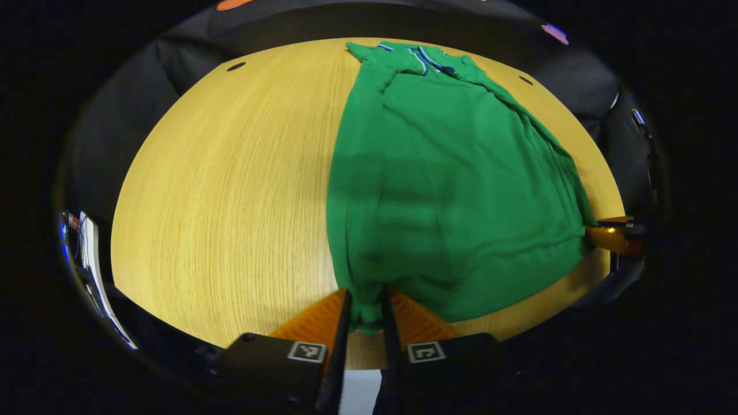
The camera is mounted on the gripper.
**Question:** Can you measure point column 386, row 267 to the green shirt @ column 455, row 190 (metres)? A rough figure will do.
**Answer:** Roughly 0.10 metres.

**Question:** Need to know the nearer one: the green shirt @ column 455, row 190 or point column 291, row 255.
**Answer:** Going with point column 291, row 255.

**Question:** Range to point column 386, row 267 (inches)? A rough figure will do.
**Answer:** It's about 5 inches away.

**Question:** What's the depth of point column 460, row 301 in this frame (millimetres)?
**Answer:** I'd say 126 millimetres.

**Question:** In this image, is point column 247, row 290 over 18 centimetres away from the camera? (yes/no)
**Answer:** no

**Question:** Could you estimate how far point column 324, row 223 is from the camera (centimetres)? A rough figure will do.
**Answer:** Estimated at 14 centimetres.

